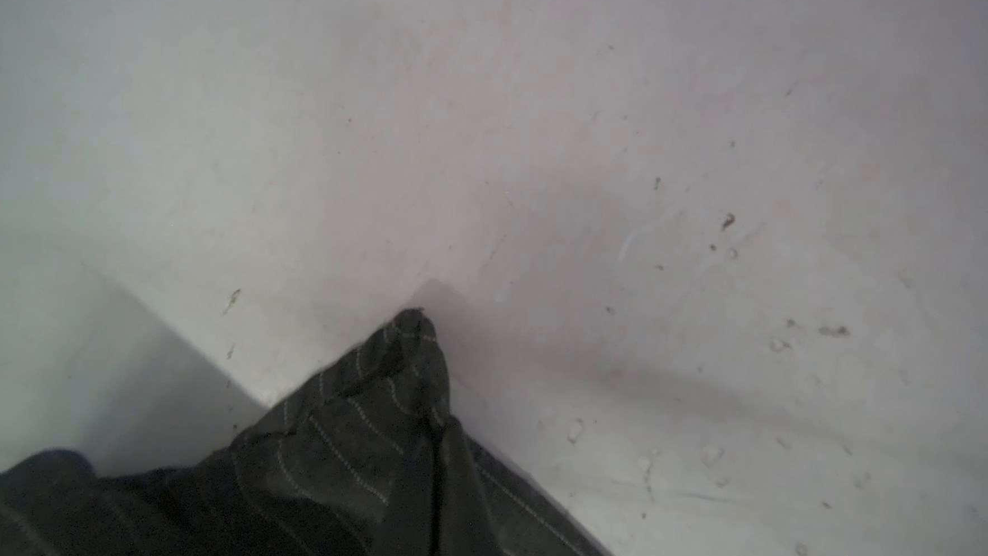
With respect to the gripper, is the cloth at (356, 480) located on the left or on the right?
Left
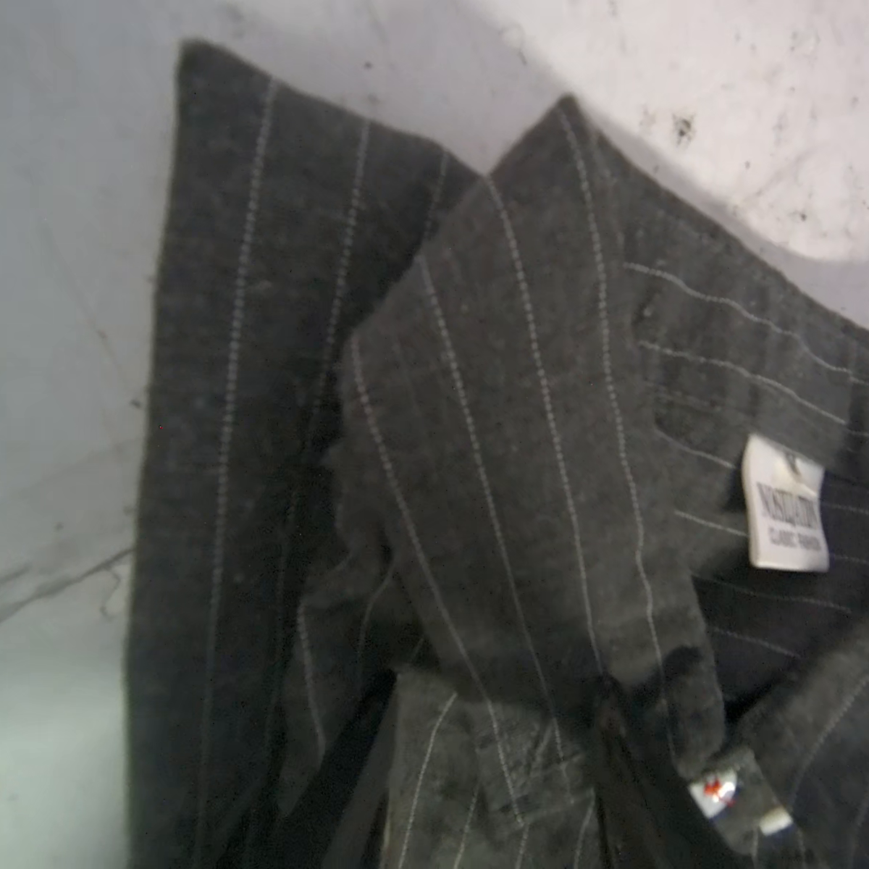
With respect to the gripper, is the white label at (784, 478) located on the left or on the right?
Right
